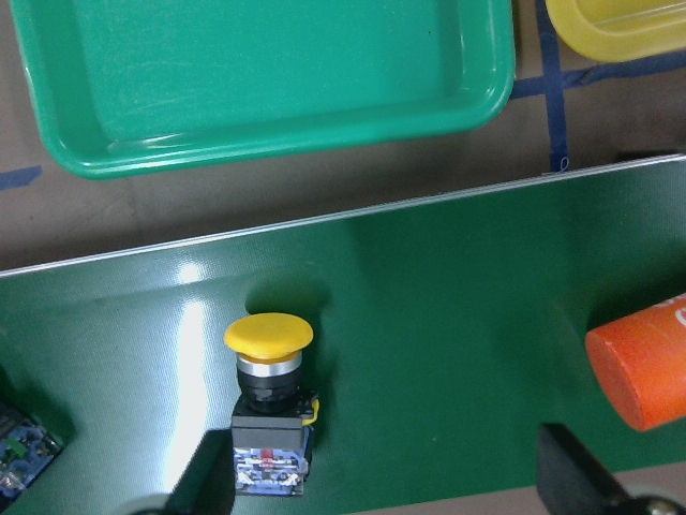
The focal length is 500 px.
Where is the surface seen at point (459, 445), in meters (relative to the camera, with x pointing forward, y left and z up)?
(0.248, -0.057, -0.093)

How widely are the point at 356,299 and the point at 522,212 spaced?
0.282 ft

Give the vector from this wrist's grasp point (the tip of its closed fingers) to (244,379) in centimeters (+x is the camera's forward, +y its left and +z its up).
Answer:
(6.0, 5.6, 0.4)

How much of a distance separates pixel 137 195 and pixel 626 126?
0.286m

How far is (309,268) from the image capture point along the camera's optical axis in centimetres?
23.4

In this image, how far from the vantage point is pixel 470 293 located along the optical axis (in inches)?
9.22

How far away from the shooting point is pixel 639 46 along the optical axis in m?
0.248

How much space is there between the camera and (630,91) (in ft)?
0.919

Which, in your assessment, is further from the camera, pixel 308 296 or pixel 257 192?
pixel 257 192

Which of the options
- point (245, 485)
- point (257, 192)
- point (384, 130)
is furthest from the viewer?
point (257, 192)

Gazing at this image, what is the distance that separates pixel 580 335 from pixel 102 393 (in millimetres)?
234

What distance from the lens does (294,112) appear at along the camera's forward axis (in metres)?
0.283

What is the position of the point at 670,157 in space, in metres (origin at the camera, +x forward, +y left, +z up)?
(0.224, -0.147, 0.045)

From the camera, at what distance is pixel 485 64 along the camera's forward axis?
0.261m

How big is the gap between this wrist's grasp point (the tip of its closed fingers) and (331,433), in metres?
0.095

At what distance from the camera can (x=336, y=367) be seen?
242mm

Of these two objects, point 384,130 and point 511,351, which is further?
point 384,130

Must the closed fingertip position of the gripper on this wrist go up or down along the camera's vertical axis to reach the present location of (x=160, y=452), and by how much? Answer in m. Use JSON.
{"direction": "down", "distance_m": 0.041}

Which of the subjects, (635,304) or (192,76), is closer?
(635,304)

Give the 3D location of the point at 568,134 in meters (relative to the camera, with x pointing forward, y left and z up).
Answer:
(0.285, -0.128, 0.070)

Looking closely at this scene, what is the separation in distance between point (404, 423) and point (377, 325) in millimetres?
52

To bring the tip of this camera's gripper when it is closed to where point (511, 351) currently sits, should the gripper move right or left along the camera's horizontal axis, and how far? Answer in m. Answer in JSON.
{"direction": "right", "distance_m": 0.068}

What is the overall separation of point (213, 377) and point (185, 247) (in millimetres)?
65

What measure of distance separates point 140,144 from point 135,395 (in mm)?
137

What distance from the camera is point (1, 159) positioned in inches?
11.46

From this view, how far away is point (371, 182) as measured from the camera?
29.2 centimetres

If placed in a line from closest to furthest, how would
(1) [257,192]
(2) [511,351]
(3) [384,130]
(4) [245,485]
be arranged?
1. (4) [245,485]
2. (2) [511,351]
3. (3) [384,130]
4. (1) [257,192]
